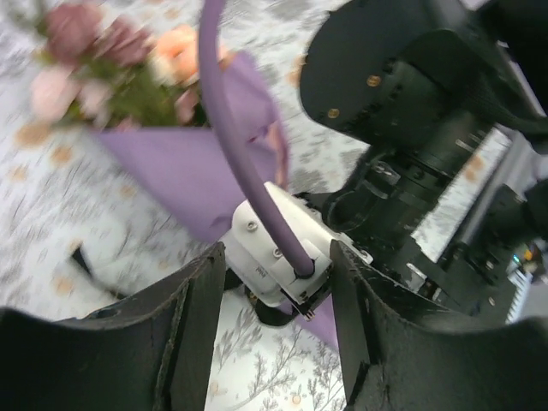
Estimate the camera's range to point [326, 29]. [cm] I'd estimate 15.0 cm.
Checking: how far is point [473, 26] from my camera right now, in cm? Around 15.0 cm.
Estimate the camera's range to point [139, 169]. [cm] The depth is 33.1 cm.
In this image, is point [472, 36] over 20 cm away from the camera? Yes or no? No
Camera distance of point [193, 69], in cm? Estimated at 39.6 cm.
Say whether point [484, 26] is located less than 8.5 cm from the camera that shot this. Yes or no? No
